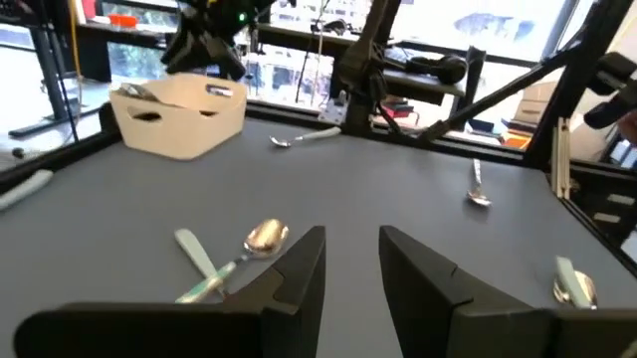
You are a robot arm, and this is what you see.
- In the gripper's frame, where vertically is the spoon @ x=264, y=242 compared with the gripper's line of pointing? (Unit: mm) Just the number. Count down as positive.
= 110
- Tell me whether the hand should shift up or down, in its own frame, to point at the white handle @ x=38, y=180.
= down
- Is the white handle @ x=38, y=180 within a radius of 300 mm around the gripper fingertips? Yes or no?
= No
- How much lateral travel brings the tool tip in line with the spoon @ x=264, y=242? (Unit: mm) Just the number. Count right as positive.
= -68
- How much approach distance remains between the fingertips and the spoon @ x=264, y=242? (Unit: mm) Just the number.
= 185
